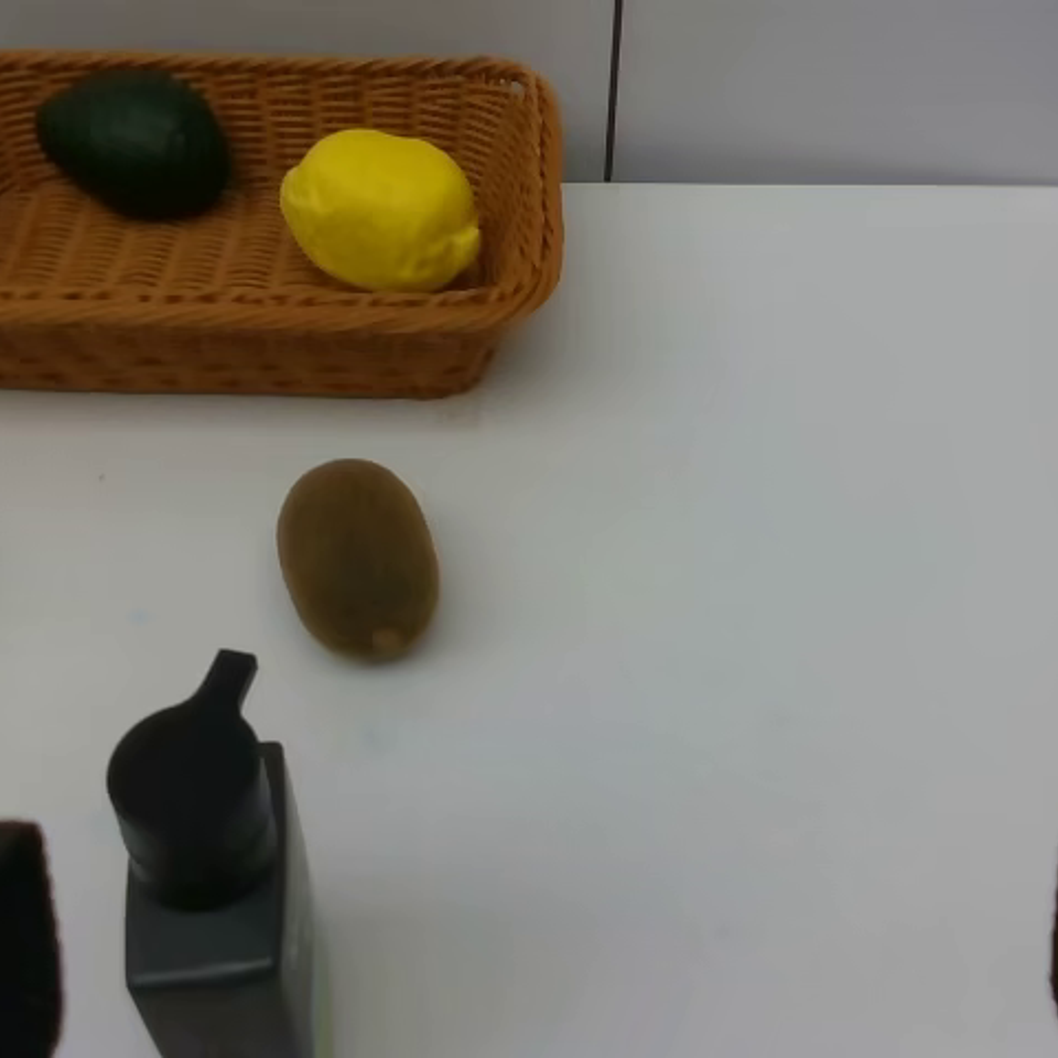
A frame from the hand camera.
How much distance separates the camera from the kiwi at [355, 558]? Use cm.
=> 44.5cm from the camera.
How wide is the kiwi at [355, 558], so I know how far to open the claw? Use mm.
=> It measures about 52mm.
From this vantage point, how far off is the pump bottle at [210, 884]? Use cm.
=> About 27.5cm.
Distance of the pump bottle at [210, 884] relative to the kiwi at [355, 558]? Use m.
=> roughly 0.183m
